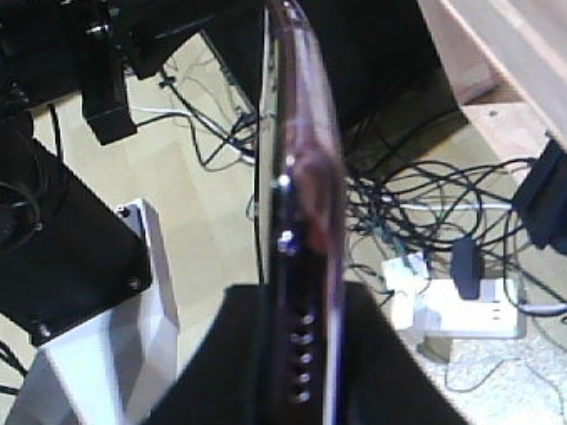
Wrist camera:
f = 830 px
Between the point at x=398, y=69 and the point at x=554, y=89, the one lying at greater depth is the point at x=398, y=69.
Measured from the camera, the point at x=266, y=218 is 11 centimetres away.
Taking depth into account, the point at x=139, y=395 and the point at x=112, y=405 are 2 centimetres apart.
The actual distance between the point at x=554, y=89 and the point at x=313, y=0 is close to 68 centimetres.
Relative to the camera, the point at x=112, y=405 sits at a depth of 59 centimetres.
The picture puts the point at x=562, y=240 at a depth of 115 centimetres.
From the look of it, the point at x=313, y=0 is 140 centimetres from the camera.
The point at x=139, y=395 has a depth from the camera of 58 centimetres.
